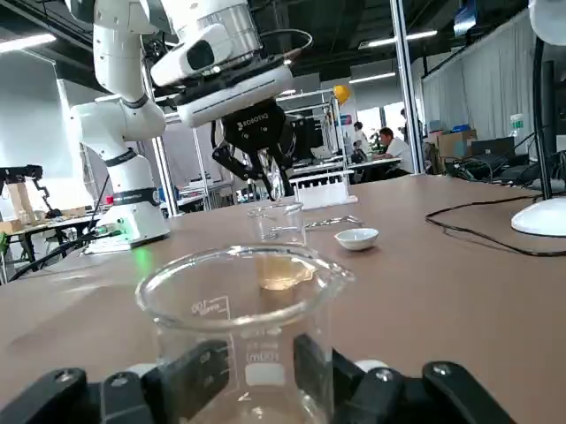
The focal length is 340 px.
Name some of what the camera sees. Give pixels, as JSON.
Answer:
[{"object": "empty beaker", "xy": [240, 300]}]

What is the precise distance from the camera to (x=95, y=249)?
0.923 metres

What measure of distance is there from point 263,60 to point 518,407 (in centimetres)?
35.2

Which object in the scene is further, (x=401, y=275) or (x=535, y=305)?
(x=401, y=275)

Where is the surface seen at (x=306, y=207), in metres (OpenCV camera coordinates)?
(0.070, -0.020, 1.084)

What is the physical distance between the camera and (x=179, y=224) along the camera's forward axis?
48.93 inches

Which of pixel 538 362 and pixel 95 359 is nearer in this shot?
pixel 538 362

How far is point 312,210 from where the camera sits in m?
1.025

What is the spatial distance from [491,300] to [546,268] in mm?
102

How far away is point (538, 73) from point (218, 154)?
46.4cm

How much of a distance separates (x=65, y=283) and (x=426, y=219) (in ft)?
2.336

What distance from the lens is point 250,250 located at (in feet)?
0.445

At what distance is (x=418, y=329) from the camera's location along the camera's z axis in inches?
11.37

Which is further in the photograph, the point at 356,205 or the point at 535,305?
the point at 356,205

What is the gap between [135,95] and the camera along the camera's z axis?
0.834m

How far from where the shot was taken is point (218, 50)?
346mm

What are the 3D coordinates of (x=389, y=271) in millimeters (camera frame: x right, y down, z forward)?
(132, 73, 430)

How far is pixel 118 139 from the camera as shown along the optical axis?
0.874 metres
